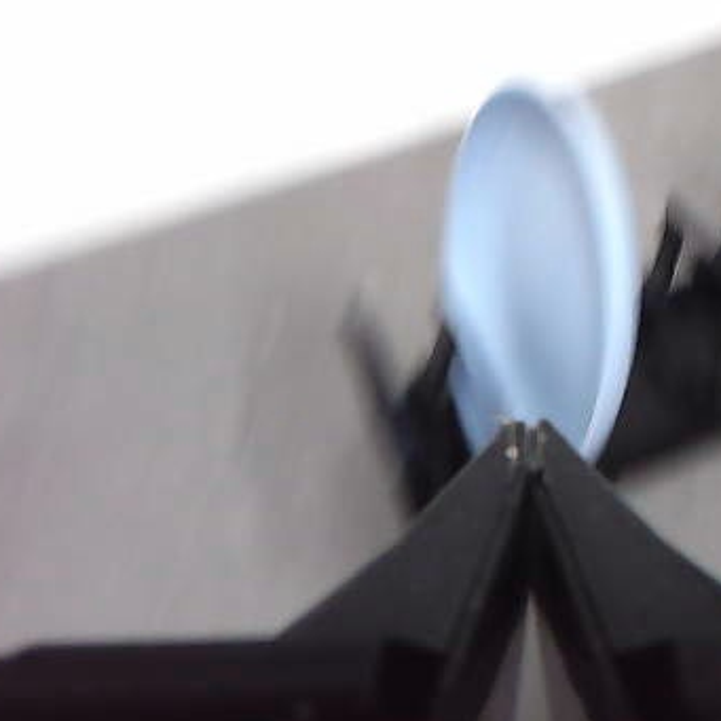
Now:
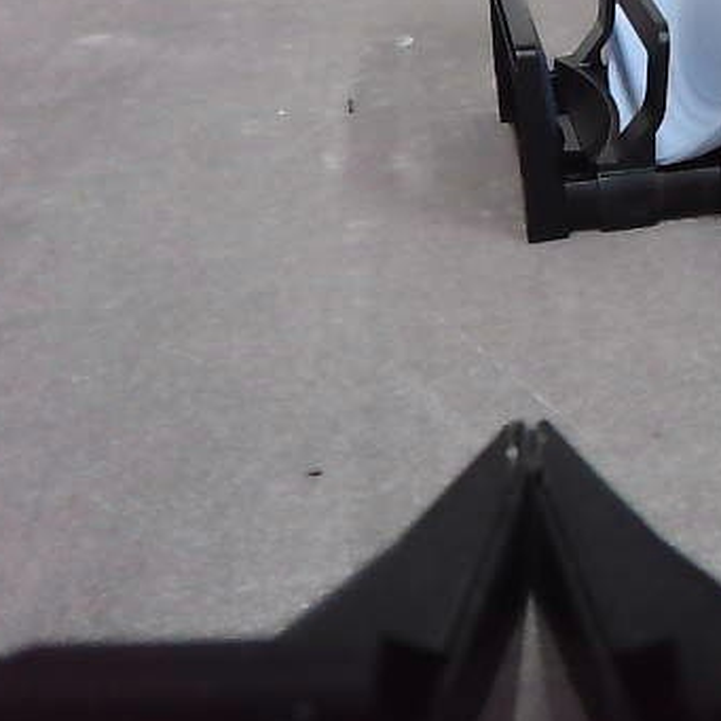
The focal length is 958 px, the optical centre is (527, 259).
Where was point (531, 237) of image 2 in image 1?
hidden
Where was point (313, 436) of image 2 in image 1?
out of view
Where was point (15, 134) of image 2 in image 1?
out of view
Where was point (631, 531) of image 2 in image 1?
on the gripper
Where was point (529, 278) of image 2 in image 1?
hidden
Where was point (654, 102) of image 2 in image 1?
hidden
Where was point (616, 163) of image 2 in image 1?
hidden
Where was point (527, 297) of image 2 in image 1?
hidden
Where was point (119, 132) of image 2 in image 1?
[40, 532]
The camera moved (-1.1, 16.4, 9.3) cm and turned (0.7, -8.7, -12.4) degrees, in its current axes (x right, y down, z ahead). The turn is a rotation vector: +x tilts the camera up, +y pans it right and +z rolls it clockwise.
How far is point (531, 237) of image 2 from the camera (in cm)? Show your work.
In image 1: hidden, so can't triangulate
Depth by eye ≈ 36.8 cm
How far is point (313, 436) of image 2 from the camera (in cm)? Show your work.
In image 1: out of view, so can't triangulate
Depth by eye ≈ 28.9 cm
